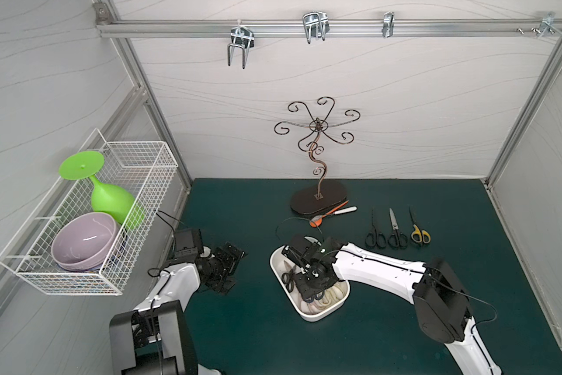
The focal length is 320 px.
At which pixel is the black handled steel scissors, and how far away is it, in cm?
(398, 239), 105.8 cm
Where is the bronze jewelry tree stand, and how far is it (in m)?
(321, 197), 1.169 m
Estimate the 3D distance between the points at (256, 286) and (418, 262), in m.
0.49
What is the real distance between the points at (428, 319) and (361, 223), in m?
0.60
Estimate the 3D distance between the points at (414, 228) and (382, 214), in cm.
11.9
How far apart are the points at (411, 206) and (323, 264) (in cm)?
61.7
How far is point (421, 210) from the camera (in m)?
1.16
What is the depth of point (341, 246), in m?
0.66
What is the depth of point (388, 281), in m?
0.57
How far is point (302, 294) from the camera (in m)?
0.80
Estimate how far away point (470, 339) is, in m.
0.58
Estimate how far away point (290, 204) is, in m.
1.16
